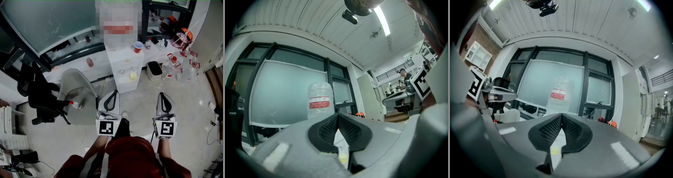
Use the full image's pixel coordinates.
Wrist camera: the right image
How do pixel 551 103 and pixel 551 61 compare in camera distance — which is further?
pixel 551 61

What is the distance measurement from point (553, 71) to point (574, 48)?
39.68 inches

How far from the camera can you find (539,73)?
1293mm

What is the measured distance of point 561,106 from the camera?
50.9 cm

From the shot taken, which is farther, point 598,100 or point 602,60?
point 602,60

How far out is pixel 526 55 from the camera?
59.86 inches

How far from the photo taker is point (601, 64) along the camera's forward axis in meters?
1.44

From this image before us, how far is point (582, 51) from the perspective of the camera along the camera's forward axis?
1395 mm

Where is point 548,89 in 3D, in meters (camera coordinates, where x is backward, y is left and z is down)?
(-1.210, 0.334, 0.054)

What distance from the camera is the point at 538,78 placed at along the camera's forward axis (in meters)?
1.27

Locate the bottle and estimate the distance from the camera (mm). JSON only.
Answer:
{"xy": [559, 94], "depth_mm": 522}

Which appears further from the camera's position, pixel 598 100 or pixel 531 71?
pixel 531 71

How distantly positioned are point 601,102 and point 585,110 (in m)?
0.45

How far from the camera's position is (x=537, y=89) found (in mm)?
1209

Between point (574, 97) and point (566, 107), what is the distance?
682 millimetres

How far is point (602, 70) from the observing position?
4.585 feet

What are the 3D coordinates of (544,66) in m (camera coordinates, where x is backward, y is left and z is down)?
(-1.338, 0.473, -0.576)

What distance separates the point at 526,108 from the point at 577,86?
1.45 m
